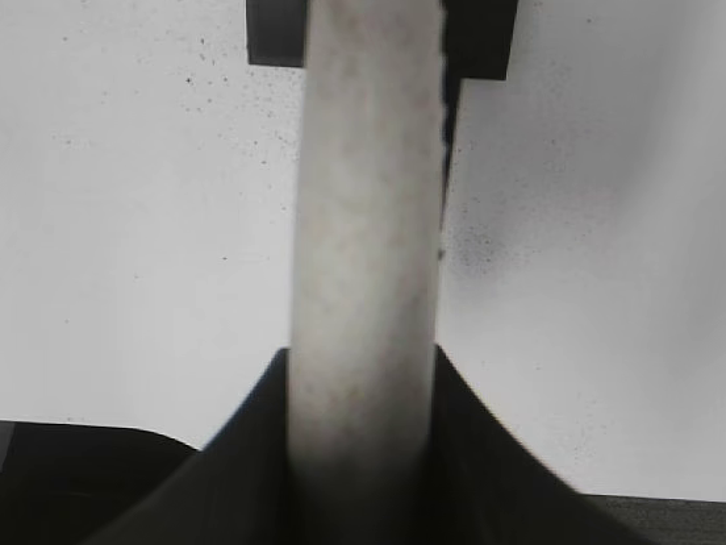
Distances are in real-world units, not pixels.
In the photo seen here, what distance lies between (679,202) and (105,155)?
194 mm

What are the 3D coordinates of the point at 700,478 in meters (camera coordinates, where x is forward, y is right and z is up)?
(0.293, 0.152, -0.093)

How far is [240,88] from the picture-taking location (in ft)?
0.667

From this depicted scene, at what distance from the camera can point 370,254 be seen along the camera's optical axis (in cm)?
8.2

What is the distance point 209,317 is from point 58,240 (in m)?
0.061

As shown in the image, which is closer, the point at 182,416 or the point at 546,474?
the point at 546,474

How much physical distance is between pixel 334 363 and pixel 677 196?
17.7cm

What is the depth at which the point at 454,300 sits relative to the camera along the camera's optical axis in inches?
9.62

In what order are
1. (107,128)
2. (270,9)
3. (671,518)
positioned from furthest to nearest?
1. (671,518)
2. (107,128)
3. (270,9)

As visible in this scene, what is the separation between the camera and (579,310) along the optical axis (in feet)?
0.804

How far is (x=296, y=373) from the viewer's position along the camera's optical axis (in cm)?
9.0

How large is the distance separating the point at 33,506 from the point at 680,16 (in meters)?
0.494

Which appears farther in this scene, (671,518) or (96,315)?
(671,518)

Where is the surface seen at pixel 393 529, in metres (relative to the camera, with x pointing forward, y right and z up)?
(0.088, 0.004, -0.035)

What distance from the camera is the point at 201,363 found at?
0.265 m

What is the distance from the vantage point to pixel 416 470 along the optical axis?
90 millimetres

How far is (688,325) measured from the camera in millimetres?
247

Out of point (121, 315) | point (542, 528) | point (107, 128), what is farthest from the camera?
point (121, 315)

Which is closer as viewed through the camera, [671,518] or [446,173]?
[446,173]

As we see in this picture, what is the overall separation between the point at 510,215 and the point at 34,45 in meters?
0.162

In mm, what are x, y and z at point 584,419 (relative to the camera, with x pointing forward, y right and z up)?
(275, 94, -62)

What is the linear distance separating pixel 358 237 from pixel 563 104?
5.71 inches

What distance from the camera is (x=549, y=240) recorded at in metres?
0.229
